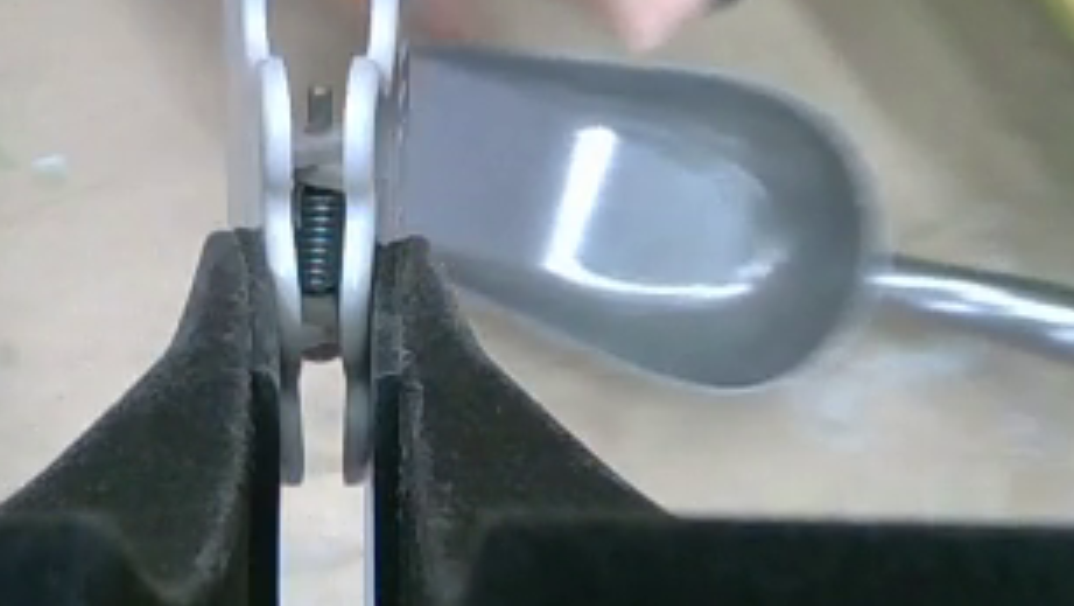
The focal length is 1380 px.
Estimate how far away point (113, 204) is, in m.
0.387
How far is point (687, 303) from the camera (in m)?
0.389
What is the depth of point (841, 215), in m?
0.355
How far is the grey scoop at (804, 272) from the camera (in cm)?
36.0
